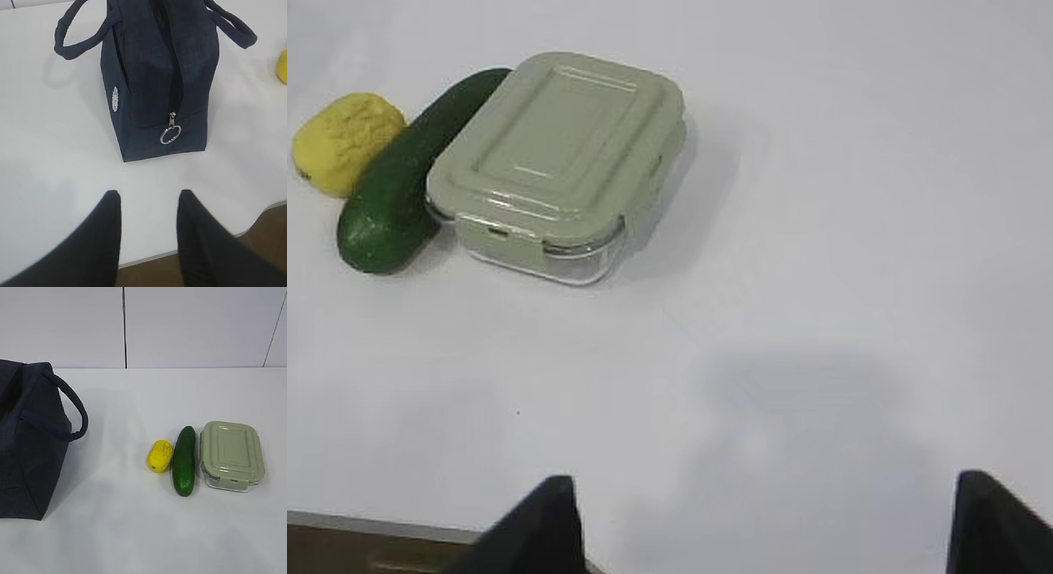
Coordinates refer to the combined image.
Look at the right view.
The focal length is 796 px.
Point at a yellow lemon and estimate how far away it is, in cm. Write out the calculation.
Position in the image: (349, 137)
Endpoints: (308, 181), (378, 95)
Size in pixels = √((378 − 308)² + (181 − 95)²) = 111 px
True size ≈ 6.2 cm
Depth = focal length × true size / size in pixels = 796 × 6.2 / 111 = 44.5 cm
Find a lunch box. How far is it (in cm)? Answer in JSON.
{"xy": [558, 159], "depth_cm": 39.7}
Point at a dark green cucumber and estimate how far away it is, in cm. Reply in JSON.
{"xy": [411, 171], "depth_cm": 41.5}
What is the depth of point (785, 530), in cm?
35.2
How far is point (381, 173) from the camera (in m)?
0.41
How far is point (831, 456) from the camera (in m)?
0.38
